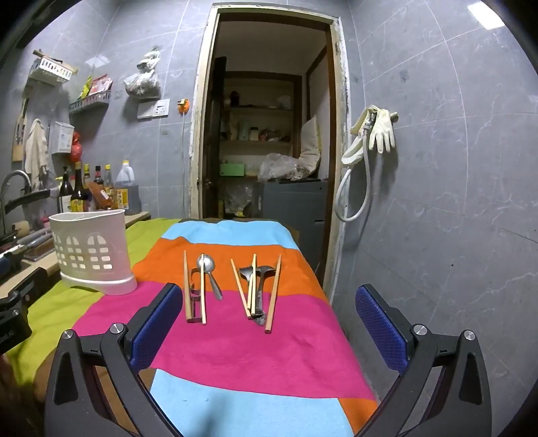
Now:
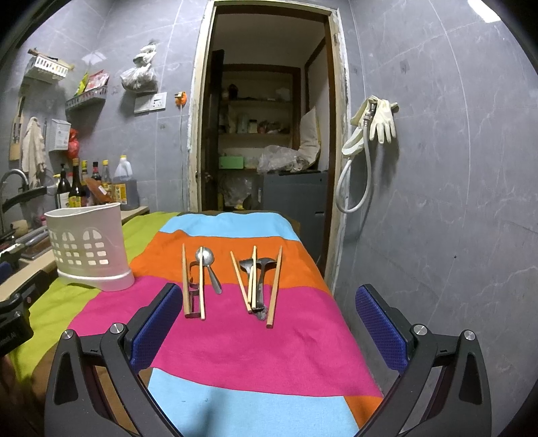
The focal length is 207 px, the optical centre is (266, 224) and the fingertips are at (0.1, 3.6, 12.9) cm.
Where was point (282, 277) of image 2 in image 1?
[280, 284]
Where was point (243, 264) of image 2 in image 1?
[243, 272]
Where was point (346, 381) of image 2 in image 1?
[340, 383]
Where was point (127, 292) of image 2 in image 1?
[130, 296]
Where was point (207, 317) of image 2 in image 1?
[208, 322]
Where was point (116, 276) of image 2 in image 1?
[120, 281]
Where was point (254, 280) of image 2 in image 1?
[253, 287]
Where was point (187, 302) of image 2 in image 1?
[188, 307]
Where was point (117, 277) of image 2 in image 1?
[120, 282]
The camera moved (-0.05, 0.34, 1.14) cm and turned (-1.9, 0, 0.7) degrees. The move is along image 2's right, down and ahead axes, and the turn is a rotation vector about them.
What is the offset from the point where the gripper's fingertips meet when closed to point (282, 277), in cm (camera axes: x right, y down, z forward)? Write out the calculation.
Same point in image 1: (280, 284)
Lens distortion: small
With the camera's turn undone = (280, 284) rotated by (1.9, 0, -0.7) degrees = (281, 276)
Shift in x = 281 - 282 = -1 px, too small to triangulate
Estimated depth ≈ 32.5 cm
Right of the camera ≈ 2.4 cm
Down from the camera ≈ 8.5 cm
From the fingertips = (right, down, depth) - fingertips = (2.4, 8.5, 32.5) - (0.1, 3.6, 12.9) = (2.3, 4.9, 19.6) cm
Between the fingers? no
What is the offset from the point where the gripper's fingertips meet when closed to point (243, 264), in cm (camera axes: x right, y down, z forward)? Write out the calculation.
Same point in image 1: (243, 272)
Lens distortion: small
With the camera's turn undone = (243, 272) rotated by (1.9, 0, -0.7) degrees = (244, 265)
Shift in x = 244 - 243 = 1 px, too small to triangulate
Estimated depth ≈ 34.7 cm
Right of the camera ≈ -4.0 cm
Down from the camera ≈ 6.9 cm
From the fingertips = (right, down, depth) - fingertips = (-4.0, 6.9, 34.7) - (0.1, 3.6, 12.9) = (-4.1, 3.3, 21.8) cm
Between the fingers? no
